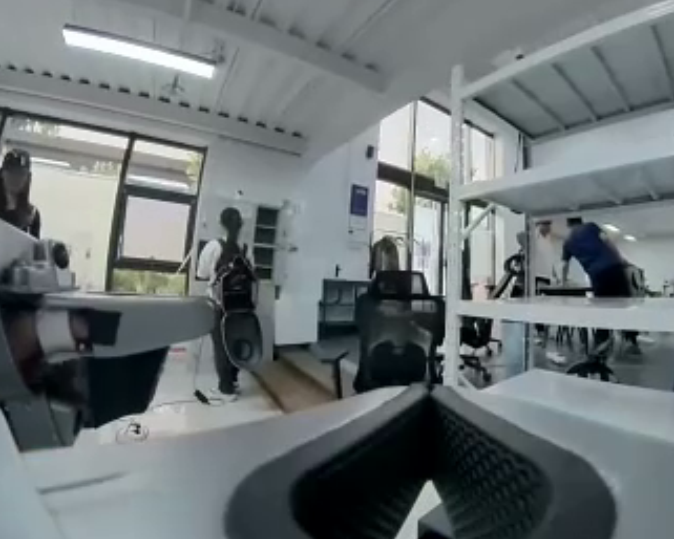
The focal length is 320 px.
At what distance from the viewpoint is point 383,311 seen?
1.799 m

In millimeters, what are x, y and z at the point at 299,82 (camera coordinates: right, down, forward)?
(-431, -1723, 2742)

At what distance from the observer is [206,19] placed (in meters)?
1.787

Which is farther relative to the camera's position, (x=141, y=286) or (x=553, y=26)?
(x=141, y=286)

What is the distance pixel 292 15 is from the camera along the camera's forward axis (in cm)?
183.6

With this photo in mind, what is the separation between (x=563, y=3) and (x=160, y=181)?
4.257 metres

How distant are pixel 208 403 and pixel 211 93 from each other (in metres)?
2.932

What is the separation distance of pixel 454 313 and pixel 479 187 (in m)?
0.445

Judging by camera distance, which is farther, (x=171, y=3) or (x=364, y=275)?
(x=364, y=275)

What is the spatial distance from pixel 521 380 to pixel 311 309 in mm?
3002

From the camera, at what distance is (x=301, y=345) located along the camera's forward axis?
12.764 feet

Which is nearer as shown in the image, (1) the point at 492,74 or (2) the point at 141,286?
(1) the point at 492,74

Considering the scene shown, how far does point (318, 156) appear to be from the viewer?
3.839 m

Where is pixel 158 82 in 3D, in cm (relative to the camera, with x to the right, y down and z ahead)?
(-195.8, -182.7, 292.6)

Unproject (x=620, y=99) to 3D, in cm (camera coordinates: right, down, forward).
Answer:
(105.3, -65.3, 78.0)

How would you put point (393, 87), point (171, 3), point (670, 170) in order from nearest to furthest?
point (670, 170), point (171, 3), point (393, 87)

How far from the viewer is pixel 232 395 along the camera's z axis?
2.804 metres

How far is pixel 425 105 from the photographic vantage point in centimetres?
515.6

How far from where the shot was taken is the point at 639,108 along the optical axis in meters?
0.786

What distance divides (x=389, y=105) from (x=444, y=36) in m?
0.801

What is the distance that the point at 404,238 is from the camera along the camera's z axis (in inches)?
192.26

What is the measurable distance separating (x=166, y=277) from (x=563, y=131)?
410.2 centimetres

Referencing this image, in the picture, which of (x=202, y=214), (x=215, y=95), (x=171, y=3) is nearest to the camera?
(x=171, y=3)
